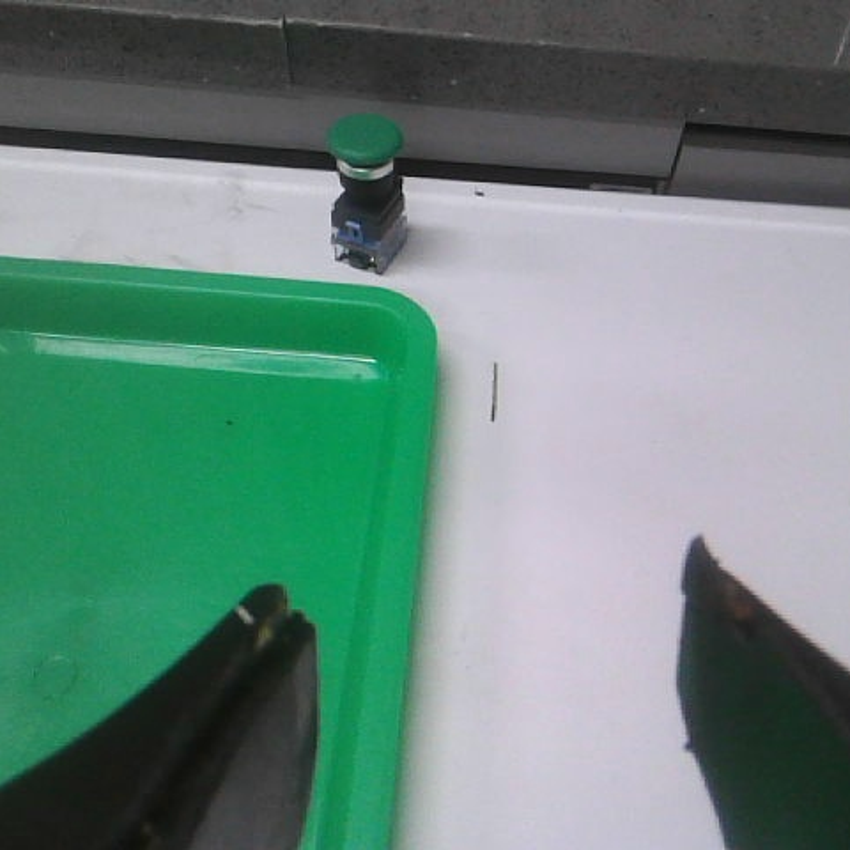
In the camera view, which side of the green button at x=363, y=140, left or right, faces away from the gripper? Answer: Left
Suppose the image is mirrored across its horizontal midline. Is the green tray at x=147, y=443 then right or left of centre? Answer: Left
